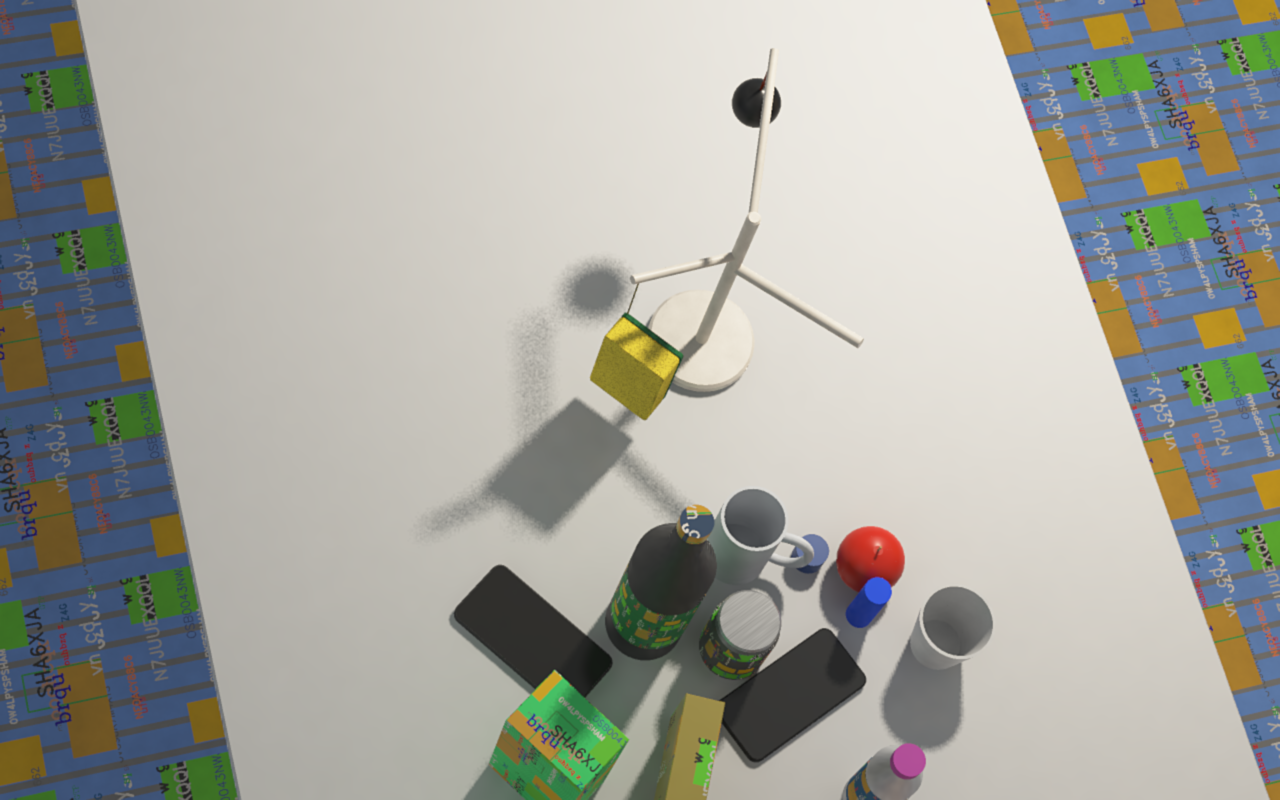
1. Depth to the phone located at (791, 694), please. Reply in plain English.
Its depth is about 226 centimetres.
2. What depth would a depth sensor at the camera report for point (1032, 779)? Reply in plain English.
Maybe 227 centimetres.
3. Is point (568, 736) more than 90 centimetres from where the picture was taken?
Yes
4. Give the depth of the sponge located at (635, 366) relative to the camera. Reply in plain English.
That's 222 centimetres.
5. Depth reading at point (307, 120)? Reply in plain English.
I'd estimate 242 centimetres.
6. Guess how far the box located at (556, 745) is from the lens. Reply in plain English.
It's about 204 centimetres away.
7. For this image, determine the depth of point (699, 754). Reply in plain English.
Estimated at 214 centimetres.
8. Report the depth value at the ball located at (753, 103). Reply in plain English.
About 222 centimetres from the camera.
